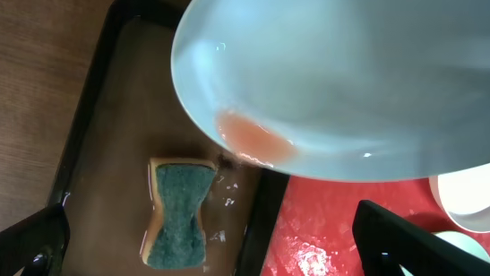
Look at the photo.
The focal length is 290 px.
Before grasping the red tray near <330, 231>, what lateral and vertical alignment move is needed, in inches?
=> right by 5.1 inches, then down by 7.2 inches
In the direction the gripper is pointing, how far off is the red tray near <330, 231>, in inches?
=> 6.3 inches
